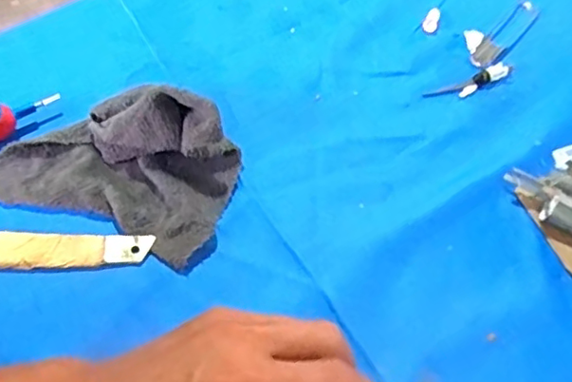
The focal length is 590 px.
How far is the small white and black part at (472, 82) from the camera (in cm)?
44.8
